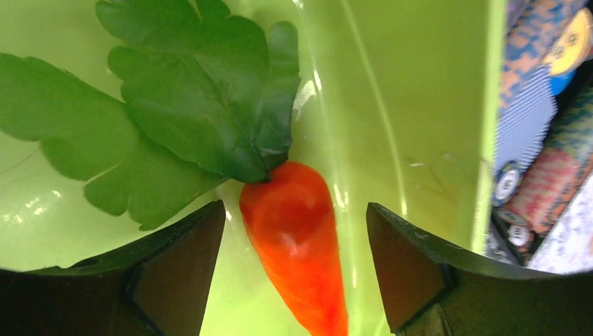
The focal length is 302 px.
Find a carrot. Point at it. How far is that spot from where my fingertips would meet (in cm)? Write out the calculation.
Where the fingertips would meet: at (293, 208), depth ≈ 14.9 cm
Carrot: at (296, 239), depth ≈ 14.0 cm
Forward = object depth - fingertip depth = 14.0 - 14.9 = -0.9 cm
Right of the fingertips ≈ 0.2 cm
Down from the fingertips ≈ 1.3 cm
Total distance = √(forward² + right² + down²) = √((-0.9)² + 0.2² + 1.3²) = 1.6 cm
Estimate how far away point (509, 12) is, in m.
0.158
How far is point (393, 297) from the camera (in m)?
0.108
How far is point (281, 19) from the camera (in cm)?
13.5
